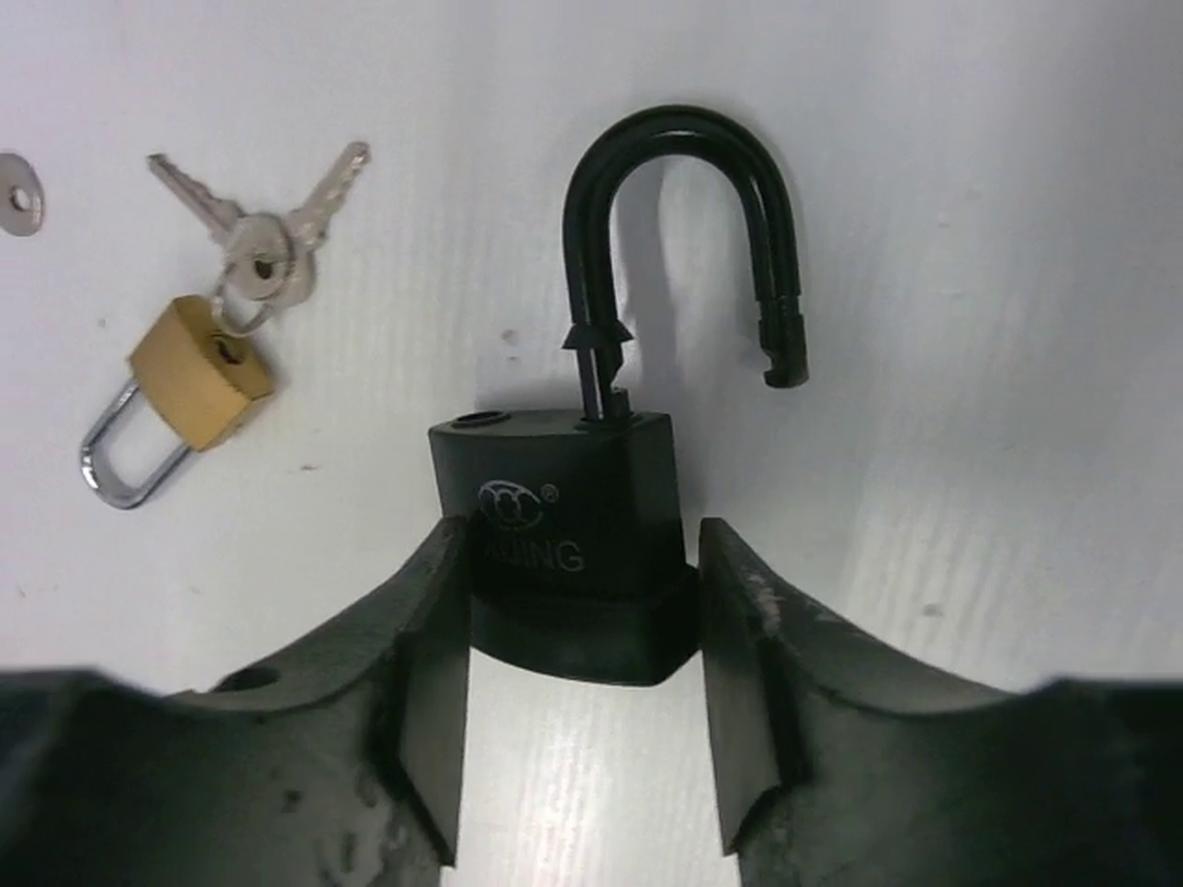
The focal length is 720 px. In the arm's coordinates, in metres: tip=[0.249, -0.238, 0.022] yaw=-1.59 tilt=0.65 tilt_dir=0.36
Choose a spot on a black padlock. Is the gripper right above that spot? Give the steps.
Black padlock: at (585, 586)
Where the gripper would land: (591, 535)
Gap right in the picture ≈ 0.004 m
Gap up in the picture ≈ -0.002 m
Picture right, in the arm's axes = (cos(yaw), sin(yaw)) = (cos(-1.59), sin(-1.59)) = (-0.019, -1.000)
Picture up, in the arm's axes = (-sin(yaw), cos(yaw)) = (1.000, -0.019)
Move = gap right × picture right + gap up × picture up = 0.004 × (-0.019, -1.000) + (-0.002) × (1.000, -0.019) = (-0.002, -0.004) m
Target = tip + move = (0.249, -0.238) + (-0.002, -0.004) = (0.247, -0.242) m
Distance to move = √((-0.002)² + (-0.004)²) = 0.004 m
Lined up (within 0.02 m)? 0.004 < 0.02, so yes
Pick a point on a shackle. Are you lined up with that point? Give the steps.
Shackle: at (662, 130)
Where the gripper would land: (591, 535)
Gap right in the picture ≈ 0.014 m
Gap up in the picture ≈ 0.077 m
Picture right, in the arm's axes = (cos(yaw), sin(yaw)) = (cos(-1.59), sin(-1.59)) = (-0.019, -1.000)
Picture up, in the arm's axes = (-sin(yaw), cos(yaw)) = (1.000, -0.019)
Move = gap right × picture right + gap up × picture up = 0.014 × (-0.019, -1.000) + 0.077 × (1.000, -0.019) = (0.077, -0.015) m
Target = tip + move = (0.249, -0.238) + (0.077, -0.015) = (0.326, -0.253) m
Distance to move = √(0.077² + (-0.015)²) = 0.078 m
Lined up (within 0.02 m)? 0.078 ≥ 0.02, so no
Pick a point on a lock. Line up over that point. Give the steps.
Lock: at (204, 379)
Where the gripper would land: (591, 535)
Gap right in the picture ≈ -0.094 m
Gap up in the picture ≈ 0.028 m
Picture right, in the arm's axes = (cos(yaw), sin(yaw)) = (cos(-1.59), sin(-1.59)) = (-0.019, -1.000)
Picture up, in the arm's axes = (-sin(yaw), cos(yaw)) = (1.000, -0.019)
Move = gap right × picture right + gap up × picture up = -0.094 × (-0.019, -1.000) + 0.028 × (1.000, -0.019) = (0.030, 0.093) m
Target = tip + move = (0.249, -0.238) + (0.030, 0.093) = (0.279, -0.145) m
Distance to move = √(0.030² + 0.093²) = 0.098 m
Lined up before the move (within 0.02 m)? 0.098 ≥ 0.02, so no
